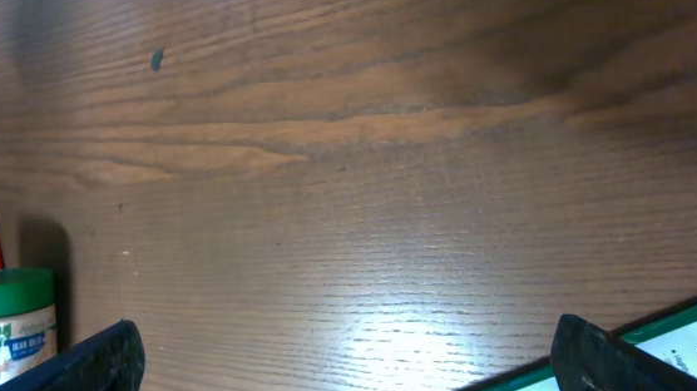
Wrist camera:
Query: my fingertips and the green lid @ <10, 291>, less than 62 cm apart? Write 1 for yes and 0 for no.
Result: 1
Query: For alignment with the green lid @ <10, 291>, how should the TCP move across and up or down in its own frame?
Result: 24.1 cm to the left, 10.7 cm down
